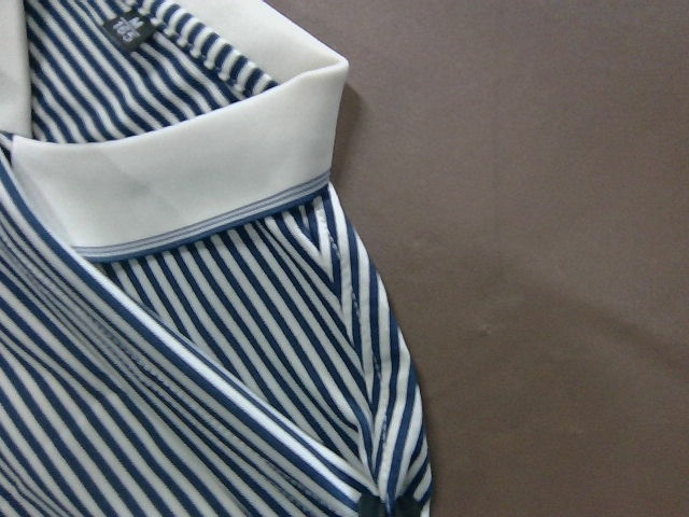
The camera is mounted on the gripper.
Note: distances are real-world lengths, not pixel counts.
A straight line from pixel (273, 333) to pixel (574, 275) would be 100 mm long.
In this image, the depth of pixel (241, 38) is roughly 171 mm.
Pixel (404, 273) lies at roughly 167 mm from the camera.
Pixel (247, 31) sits 171 mm from the camera.
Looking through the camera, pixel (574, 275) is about 159 mm away.
